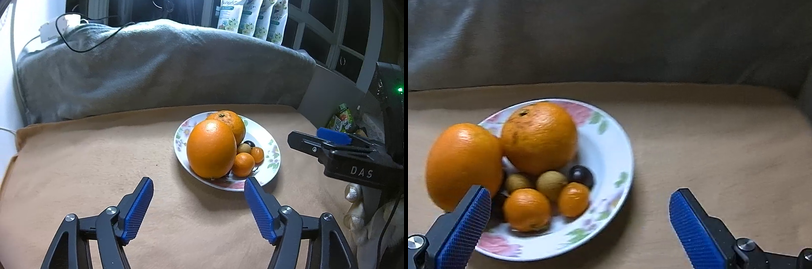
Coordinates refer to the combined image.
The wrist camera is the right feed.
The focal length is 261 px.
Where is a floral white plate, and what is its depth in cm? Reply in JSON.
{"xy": [610, 145], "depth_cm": 24.1}
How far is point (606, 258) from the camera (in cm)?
18.2
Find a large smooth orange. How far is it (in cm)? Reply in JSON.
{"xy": [465, 164], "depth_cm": 17.6}
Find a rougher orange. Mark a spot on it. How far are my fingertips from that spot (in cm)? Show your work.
Where the fingertips would meet: pixel (580, 192), depth ≈ 12.9 cm
Rougher orange: pixel (539, 138), depth ≈ 21.5 cm
Ahead = object depth - fingertip depth = 21.5 - 12.9 = 8.6 cm
Right of the fingertips ≈ -3.3 cm
Down from the fingertips ≈ -2.2 cm
Straight-line distance = sqrt(ahead^2 + right^2 + down^2) = sqrt(8.6^2 + (-3.3)^2 + (-2.2)^2) = 9.5 cm
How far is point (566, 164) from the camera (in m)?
0.253
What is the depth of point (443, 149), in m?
0.180
